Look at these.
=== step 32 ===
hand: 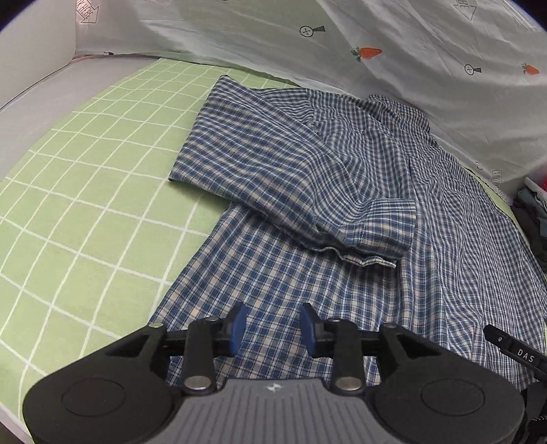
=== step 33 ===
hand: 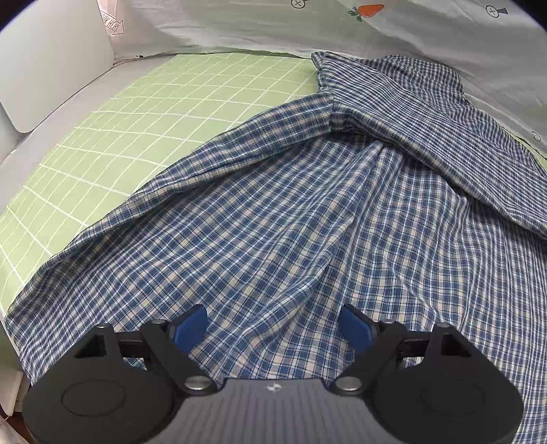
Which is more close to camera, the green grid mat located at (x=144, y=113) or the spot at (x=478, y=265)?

the spot at (x=478, y=265)

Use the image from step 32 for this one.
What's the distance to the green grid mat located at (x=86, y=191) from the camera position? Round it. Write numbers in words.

eighteen centimetres

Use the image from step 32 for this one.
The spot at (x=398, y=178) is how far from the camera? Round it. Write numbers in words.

twenty-nine centimetres

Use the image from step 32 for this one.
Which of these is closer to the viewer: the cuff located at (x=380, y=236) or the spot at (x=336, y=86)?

the cuff located at (x=380, y=236)

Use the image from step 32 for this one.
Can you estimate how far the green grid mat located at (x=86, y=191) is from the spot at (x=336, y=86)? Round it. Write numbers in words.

fifty-three centimetres

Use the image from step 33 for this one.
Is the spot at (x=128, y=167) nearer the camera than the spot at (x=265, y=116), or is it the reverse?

the spot at (x=265, y=116)

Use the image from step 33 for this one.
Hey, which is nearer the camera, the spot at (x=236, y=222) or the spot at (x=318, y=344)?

the spot at (x=318, y=344)

